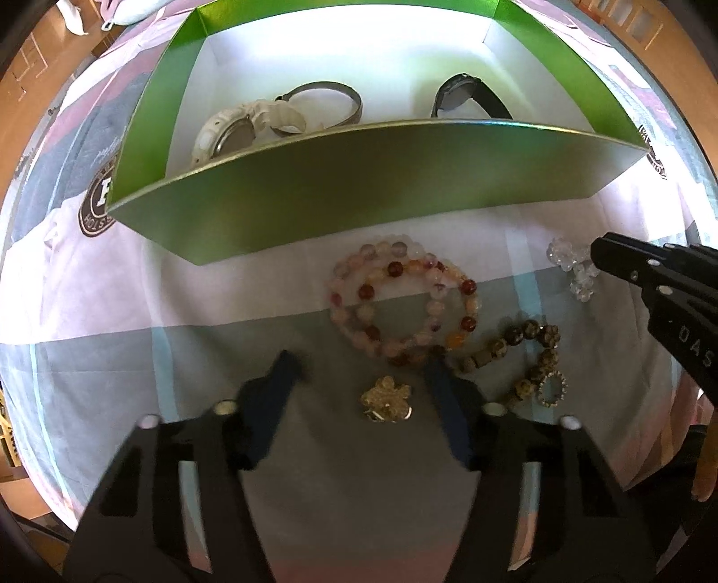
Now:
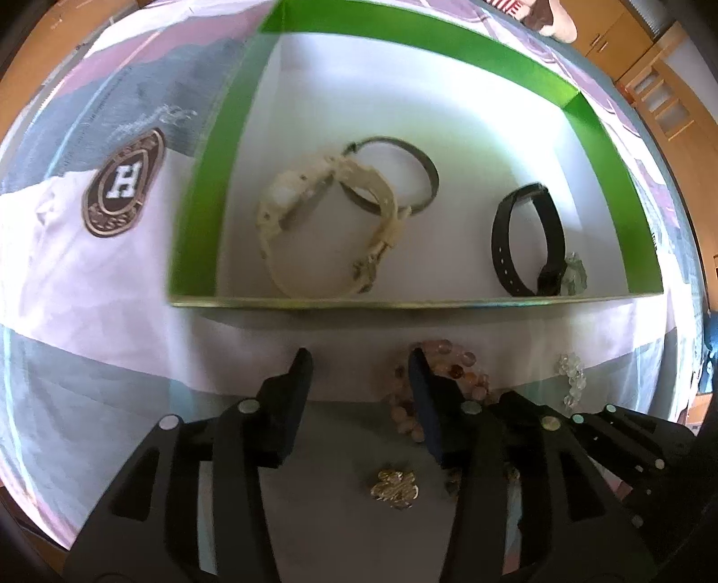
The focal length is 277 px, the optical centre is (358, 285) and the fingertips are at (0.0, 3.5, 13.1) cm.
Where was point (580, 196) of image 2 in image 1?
[534, 93]
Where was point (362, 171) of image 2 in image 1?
[277, 108]
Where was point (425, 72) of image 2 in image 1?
[343, 25]
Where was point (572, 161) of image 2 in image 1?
[517, 63]
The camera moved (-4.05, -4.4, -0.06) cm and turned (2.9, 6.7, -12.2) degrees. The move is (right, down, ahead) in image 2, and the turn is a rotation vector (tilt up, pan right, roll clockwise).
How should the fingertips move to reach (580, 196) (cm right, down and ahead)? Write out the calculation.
Match in image 1: (534, 93)
Lens distortion: significant, but it mostly cancels in the depth
Without the rotation = (534, 93) rotated by (-2.9, -6.7, 12.2) degrees = (518, 159)
Disparity in x = 518 - 580 = -62 px
Pixels from centre = 518 - 358 = 160 px
Depth = (focal length × move right - pixels from centre × move ahead) / disparity = (277 × (-4.05) - 160 × (-0.06)) / (-62) = (-1121.85 - (-9.6)) / (-62) = -1112.25 / (-62) = 17.9 cm
Right of the camera ≈ 19.9 cm
Down from the camera ≈ -8.0 cm
Offset = (right, down, depth) - fingertips = (19.9, -8.0, 17.9) - (0.0, 3.5, 13.1) = (19.9, -11.5, 4.8) cm
Would closing now pinch that exact spot? no
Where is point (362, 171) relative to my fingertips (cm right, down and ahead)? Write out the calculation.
Match in image 1: (277, 108)
Lens distortion: too large to triangulate
Depth by eye ≈ 11.9 cm
Right of the camera ≈ 0.2 cm
Down from the camera ≈ -5.2 cm
Offset = (right, down, depth) - fingertips = (0.2, -5.2, 11.9) - (0.0, 3.5, 13.1) = (0.2, -8.7, -1.2) cm
Would closing now pinch that exact spot? no
